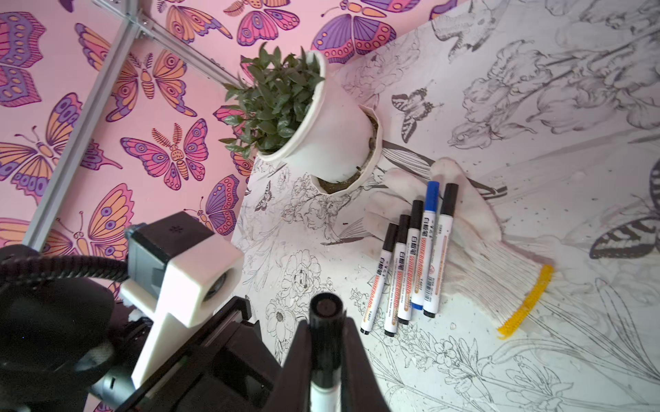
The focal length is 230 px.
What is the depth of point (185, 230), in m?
0.116
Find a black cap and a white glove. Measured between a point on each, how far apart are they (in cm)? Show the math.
Black cap: at (418, 205), depth ≈ 28.7 cm
White glove: at (500, 279), depth ≈ 21.7 cm
Difference across the image ≈ 8.1 cm
Depth difference = 28.7 - 21.7 = 7.0 cm
Straight-line distance = √(difference across the image² + depth difference²) = √(8.1² + 7.0²) = 10.7 cm
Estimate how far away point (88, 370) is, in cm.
14.3
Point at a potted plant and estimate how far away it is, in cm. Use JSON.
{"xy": [306, 126], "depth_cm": 28.8}
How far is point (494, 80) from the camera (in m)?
0.281
